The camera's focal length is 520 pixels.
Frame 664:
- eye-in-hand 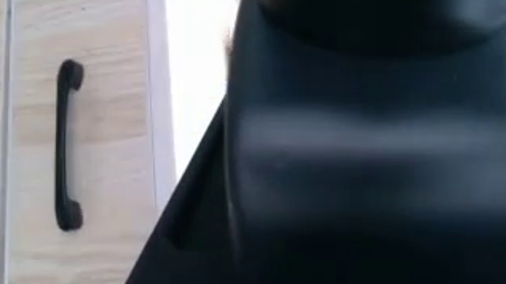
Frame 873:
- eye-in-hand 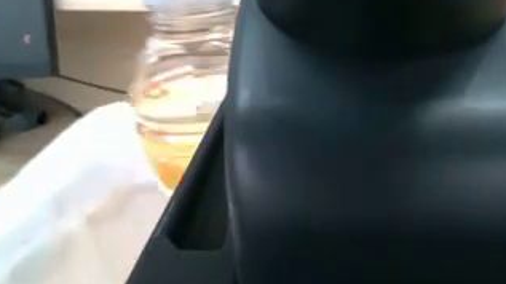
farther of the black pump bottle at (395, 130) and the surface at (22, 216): surface at (22, 216)
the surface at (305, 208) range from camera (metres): 0.054
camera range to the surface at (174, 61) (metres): 0.220
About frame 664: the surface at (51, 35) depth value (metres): 0.448
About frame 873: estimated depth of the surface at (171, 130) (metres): 0.222
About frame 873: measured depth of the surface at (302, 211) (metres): 0.054
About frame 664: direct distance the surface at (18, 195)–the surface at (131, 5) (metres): 0.172
